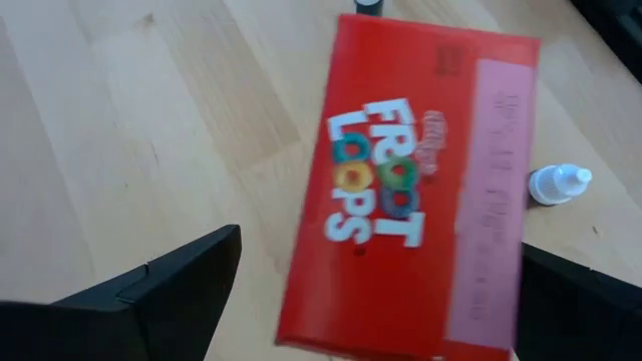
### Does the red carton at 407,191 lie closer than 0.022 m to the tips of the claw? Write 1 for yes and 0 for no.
0

